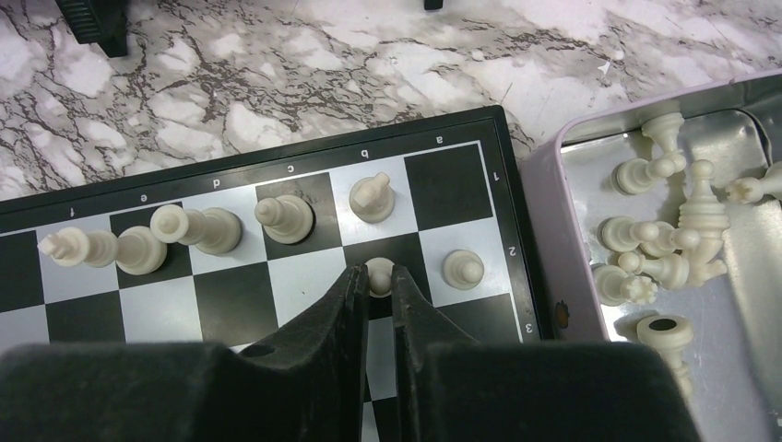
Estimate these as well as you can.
Give the horizontal offset in the image from the fingertips to the board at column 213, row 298.

Left: 6.8 cm.

What's the fingertip-to-target distance if the target is the metal tray at column 728, row 133?

17.2 cm.

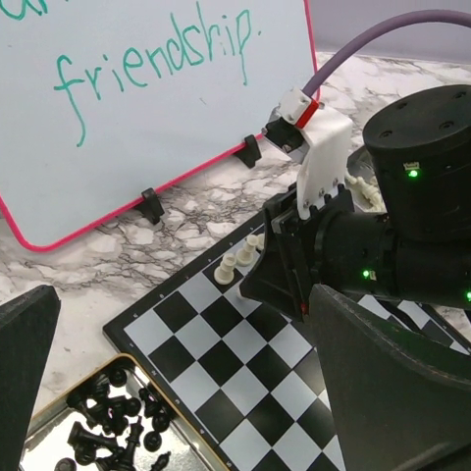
Give the horizontal offset in the image from the fingertips to the cream-white pawn at column 224, row 274.

Right: 2.9 cm.

What's the fingertip-to-target distance if the target is the board at column 102, row 93?

30.8 cm.

